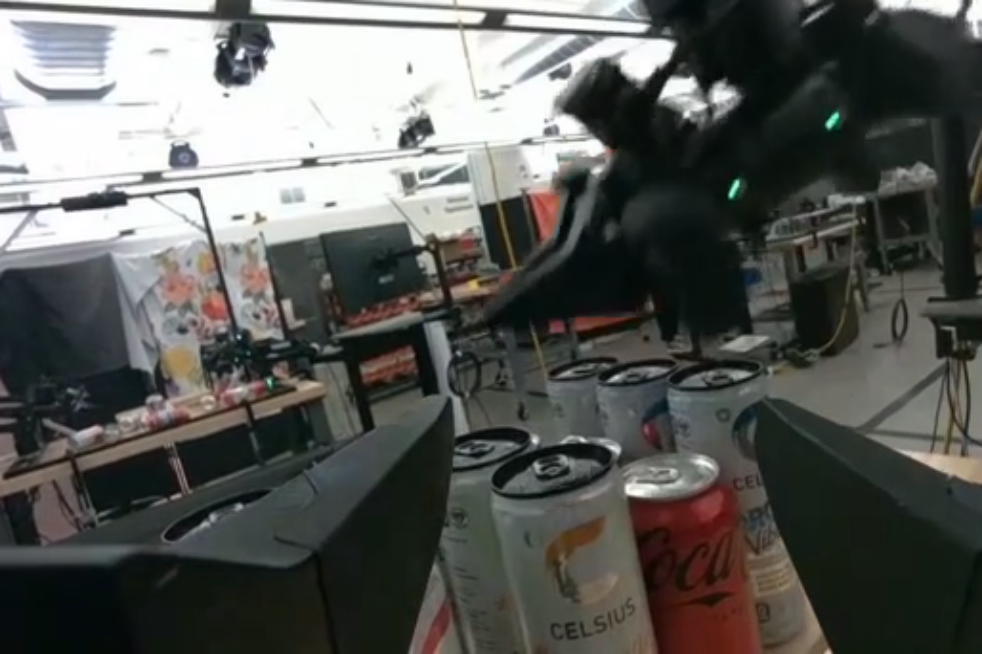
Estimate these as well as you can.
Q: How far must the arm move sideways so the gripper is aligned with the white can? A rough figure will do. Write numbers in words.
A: Left six millimetres
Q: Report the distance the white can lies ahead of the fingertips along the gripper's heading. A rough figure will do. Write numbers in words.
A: Ninety-seven millimetres
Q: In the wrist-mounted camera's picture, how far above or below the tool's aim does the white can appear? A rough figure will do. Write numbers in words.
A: Down one hundred eleven millimetres
